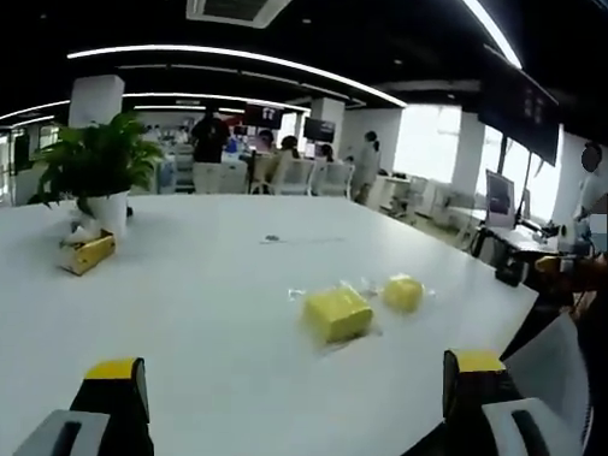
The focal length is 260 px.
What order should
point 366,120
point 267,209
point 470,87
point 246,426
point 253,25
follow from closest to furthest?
point 246,426, point 267,209, point 253,25, point 470,87, point 366,120

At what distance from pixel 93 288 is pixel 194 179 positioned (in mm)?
2688

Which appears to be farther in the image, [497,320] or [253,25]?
[253,25]

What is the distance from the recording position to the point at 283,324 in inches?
14.58

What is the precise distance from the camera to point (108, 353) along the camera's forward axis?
0.746 feet

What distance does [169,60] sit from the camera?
374.1 centimetres

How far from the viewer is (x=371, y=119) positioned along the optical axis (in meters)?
6.410

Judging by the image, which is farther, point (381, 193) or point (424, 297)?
point (381, 193)

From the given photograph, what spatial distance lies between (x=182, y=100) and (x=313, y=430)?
6.757 m

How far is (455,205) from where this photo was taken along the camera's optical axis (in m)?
4.508

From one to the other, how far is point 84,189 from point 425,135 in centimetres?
607.1

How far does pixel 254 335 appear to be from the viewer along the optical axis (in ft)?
1.103

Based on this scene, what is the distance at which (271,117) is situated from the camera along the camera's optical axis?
3429 mm

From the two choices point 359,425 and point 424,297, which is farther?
point 424,297

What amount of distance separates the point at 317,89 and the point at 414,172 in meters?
3.118

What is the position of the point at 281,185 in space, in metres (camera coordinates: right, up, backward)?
(-0.252, 0.469, -2.807)

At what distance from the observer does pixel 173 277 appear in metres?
0.437

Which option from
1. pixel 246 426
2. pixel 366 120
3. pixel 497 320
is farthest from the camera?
pixel 366 120

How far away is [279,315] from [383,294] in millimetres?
219

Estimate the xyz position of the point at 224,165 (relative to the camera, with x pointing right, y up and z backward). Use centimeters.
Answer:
(-98.8, 79.3, -302.9)

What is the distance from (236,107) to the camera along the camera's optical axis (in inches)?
237.89

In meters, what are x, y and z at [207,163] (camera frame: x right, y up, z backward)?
(-1.105, 0.763, -2.743)

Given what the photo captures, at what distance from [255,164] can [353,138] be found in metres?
4.511
